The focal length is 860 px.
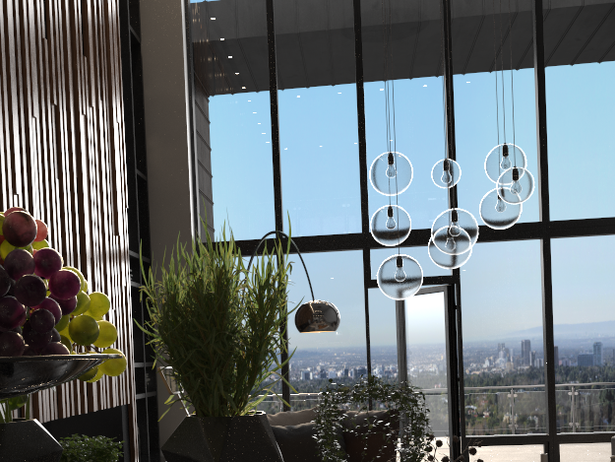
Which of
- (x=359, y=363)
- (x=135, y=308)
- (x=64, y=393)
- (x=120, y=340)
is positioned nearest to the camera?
(x=64, y=393)

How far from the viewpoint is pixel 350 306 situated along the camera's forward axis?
28.5ft

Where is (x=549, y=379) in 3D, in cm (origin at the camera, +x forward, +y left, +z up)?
(838, -233, -144)

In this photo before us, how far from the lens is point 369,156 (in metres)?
8.90

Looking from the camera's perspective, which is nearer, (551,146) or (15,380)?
(15,380)

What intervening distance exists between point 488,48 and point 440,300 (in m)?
2.47

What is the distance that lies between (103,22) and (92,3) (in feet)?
0.90

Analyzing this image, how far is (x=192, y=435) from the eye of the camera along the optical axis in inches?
36.3

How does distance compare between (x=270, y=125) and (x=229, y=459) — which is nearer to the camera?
(x=229, y=459)

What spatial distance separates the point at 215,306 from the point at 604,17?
879cm

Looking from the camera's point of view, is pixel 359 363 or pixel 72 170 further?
pixel 359 363

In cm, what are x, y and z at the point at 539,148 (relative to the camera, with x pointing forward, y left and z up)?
(870, -221, 76)

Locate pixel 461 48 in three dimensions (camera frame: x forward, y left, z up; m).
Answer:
(8.99, -1.49, 1.73)

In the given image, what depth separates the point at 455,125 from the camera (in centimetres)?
889

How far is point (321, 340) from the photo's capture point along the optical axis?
8672 mm

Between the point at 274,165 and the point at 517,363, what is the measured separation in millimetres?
3095

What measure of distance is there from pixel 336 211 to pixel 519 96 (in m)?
2.06

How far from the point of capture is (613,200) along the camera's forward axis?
869 cm

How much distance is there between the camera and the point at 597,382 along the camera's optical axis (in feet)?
27.7

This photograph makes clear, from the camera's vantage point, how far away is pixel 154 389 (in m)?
8.39

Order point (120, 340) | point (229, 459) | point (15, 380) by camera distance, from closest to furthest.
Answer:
point (15, 380), point (229, 459), point (120, 340)

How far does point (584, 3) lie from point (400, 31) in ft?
5.71

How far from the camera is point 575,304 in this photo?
857cm
